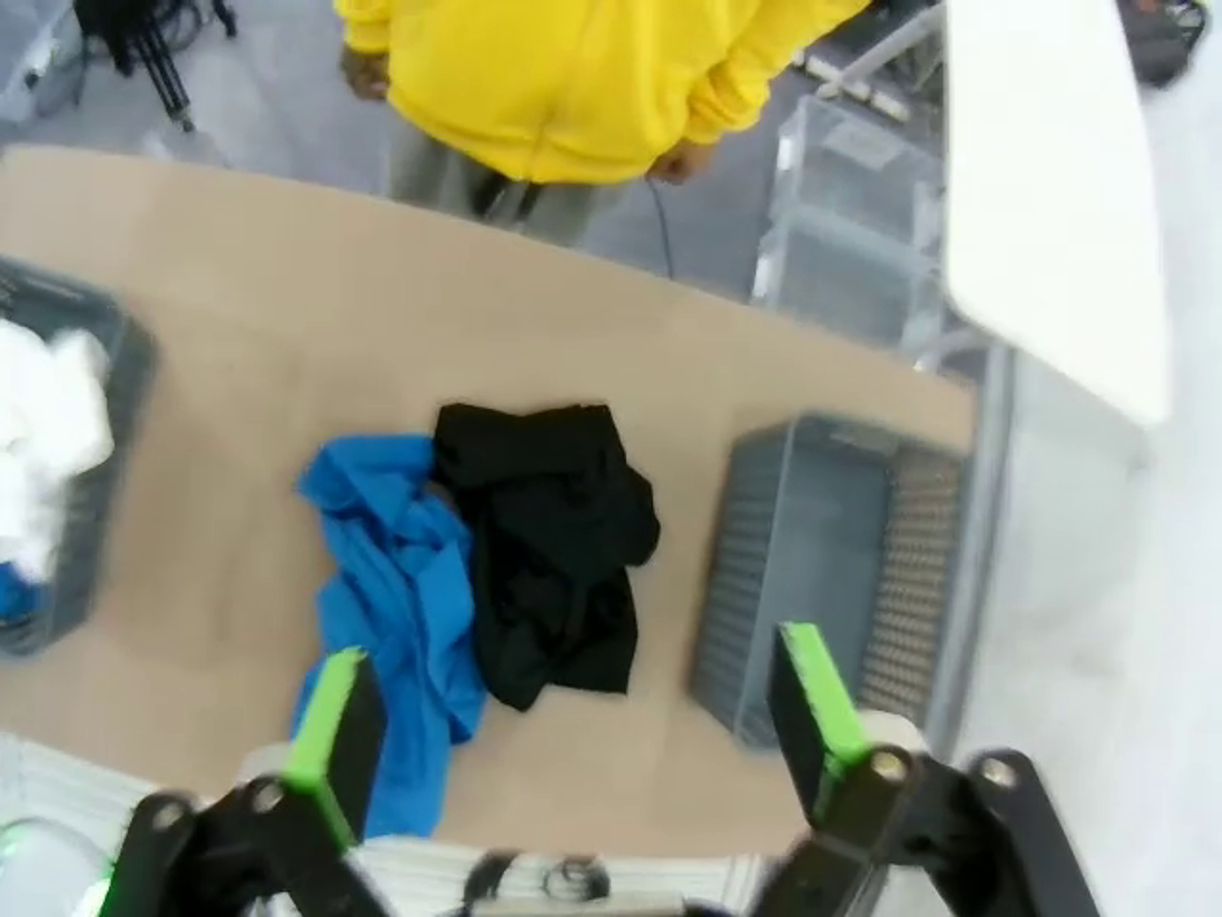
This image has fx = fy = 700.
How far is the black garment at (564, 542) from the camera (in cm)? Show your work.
Physical size ~ 15.3 cm
Endpoints: (472, 561), (658, 524)
Apparent size = sqrt((658 - 472)**2 + (561 - 524)**2) = 190 px
Distance = focal length * physical size / apparent size = 700 * 15.3 / 190 = 56.4 cm
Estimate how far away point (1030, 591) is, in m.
1.660
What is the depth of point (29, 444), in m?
0.377
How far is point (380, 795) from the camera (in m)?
0.573
